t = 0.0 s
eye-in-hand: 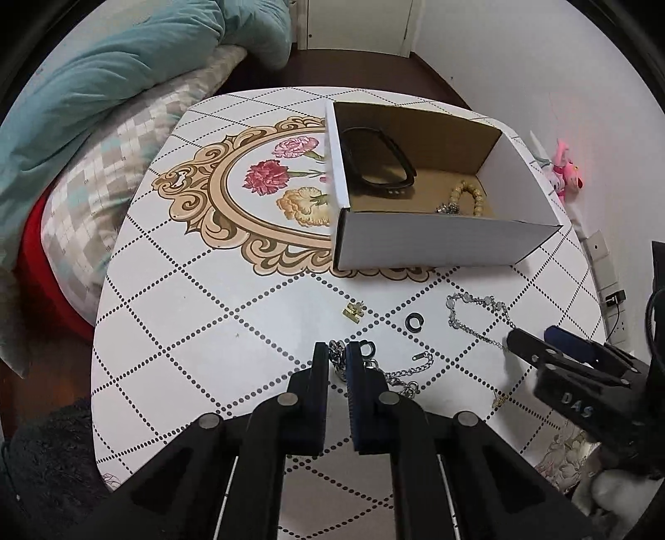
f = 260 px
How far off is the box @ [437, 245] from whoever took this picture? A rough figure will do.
0.16 metres, roughly.
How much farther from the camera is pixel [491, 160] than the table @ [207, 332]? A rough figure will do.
Depth difference is 0.05 metres.
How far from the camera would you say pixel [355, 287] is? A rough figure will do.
Looks like 0.18 metres.
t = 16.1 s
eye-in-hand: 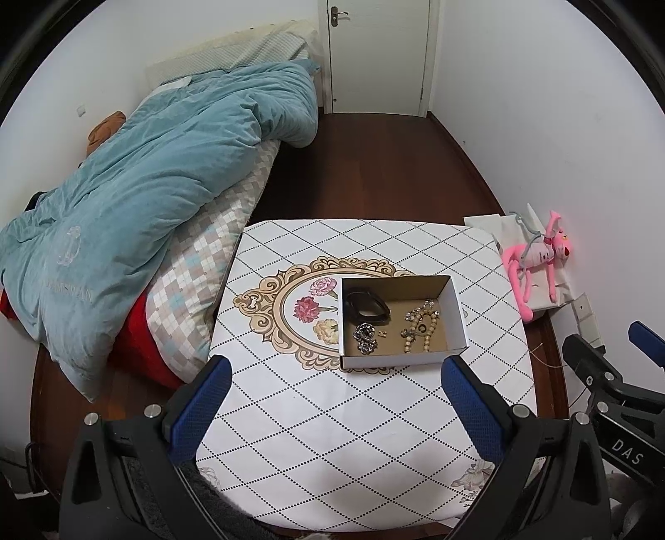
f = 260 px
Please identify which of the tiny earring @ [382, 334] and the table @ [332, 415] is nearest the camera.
The table is closer to the camera.
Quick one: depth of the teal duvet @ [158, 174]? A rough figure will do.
Estimated at 0.38 metres.
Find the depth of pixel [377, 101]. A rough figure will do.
Pixel [377, 101] sits about 1.80 metres away.
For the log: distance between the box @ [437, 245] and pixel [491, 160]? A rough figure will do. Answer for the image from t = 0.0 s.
Roughly 0.15 metres.
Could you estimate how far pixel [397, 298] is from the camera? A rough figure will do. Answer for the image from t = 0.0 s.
Roughly 0.18 metres.
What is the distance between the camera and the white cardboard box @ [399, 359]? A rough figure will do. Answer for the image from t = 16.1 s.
About 0.33 metres.
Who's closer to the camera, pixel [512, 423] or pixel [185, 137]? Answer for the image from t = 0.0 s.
The closer one is pixel [512, 423].
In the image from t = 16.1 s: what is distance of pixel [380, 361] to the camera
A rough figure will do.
It's roughly 0.33 metres from the lens.
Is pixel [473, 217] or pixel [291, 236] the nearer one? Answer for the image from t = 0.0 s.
Pixel [473, 217] is closer to the camera.
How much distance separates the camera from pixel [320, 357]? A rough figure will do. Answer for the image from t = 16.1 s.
It's about 0.38 metres away.
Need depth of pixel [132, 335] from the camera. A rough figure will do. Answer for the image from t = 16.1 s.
The camera is 0.36 metres from pixel [132, 335].
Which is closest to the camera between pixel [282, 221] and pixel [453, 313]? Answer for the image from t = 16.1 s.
Pixel [453, 313] is nearer the lens.
